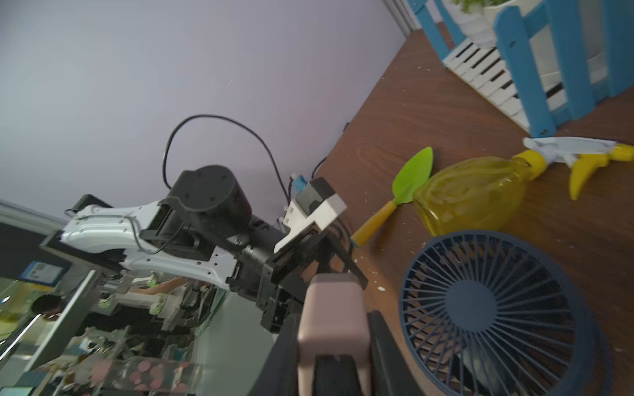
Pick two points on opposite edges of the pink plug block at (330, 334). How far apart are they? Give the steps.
Real size ≈ 2.4 cm
Edges: (297, 336), (369, 333)
Size in the image = sqrt((369 - 297)^2 + (336 - 333)^2) = 72 px
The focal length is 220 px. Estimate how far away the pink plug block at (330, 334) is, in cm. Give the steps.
Distance = focal length * real size / size in the image = 220 * 2.4 / 72 = 7.3 cm
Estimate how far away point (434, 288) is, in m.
0.210
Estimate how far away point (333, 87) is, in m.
0.662
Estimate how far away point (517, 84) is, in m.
0.239
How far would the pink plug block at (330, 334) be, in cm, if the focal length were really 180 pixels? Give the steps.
Distance = focal length * real size / size in the image = 180 * 2.4 / 72 = 6.0 cm
